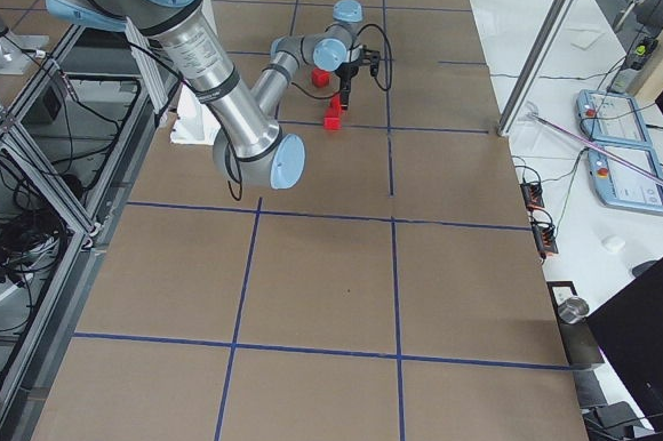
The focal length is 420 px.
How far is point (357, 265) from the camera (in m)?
1.149
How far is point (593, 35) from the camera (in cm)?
197.1
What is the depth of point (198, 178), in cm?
133.2
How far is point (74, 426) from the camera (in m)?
0.921
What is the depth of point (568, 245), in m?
1.313
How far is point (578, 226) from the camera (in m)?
1.353
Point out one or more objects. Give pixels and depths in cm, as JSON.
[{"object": "metal cup", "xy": [570, 311], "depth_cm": 108.2}, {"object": "black power strip orange", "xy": [532, 192], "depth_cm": 138.5}, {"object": "black monitor", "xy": [636, 330], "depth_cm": 86.1}]
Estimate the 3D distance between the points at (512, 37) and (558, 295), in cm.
139.2
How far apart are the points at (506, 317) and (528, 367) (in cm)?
12.7
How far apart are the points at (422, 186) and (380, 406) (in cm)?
67.0
